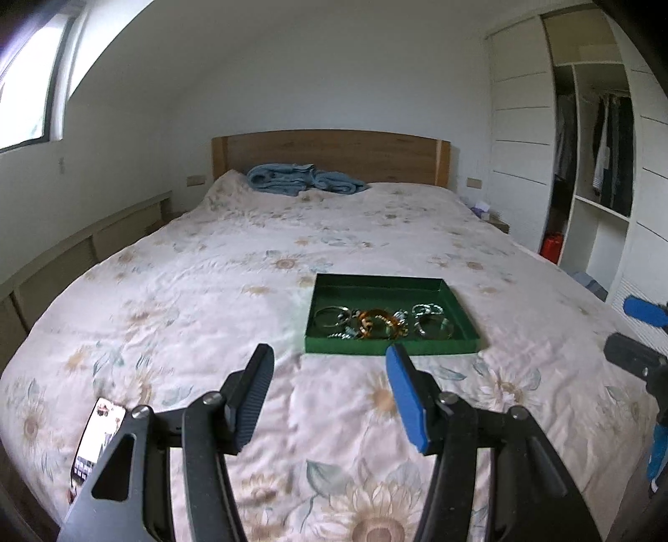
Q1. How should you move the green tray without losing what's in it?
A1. Grip it firmly by the rim and keep it level so the jewellery doesn't slide or spill out.

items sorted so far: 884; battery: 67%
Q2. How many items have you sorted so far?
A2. I have sorted 884 items so far.

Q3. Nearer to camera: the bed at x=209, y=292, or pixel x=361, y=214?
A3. The bed at x=209, y=292.

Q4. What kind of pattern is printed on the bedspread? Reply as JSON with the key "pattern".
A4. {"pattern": "floral"}

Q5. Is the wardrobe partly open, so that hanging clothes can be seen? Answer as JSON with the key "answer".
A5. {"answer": "yes"}

